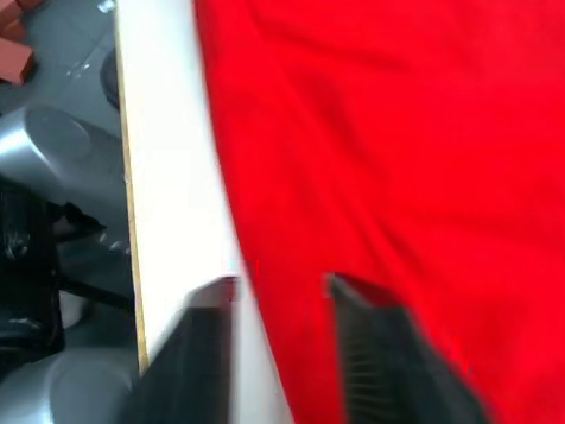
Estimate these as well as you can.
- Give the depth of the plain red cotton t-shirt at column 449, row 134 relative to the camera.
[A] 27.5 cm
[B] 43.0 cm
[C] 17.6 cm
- [C]
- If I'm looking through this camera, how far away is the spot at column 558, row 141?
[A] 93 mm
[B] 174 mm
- [B]
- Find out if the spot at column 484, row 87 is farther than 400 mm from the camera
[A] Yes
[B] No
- [B]
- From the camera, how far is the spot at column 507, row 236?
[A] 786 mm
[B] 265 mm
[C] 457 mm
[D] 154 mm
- [D]
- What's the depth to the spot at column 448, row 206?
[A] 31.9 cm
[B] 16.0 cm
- [B]
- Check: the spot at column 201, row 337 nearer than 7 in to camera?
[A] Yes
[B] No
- [A]
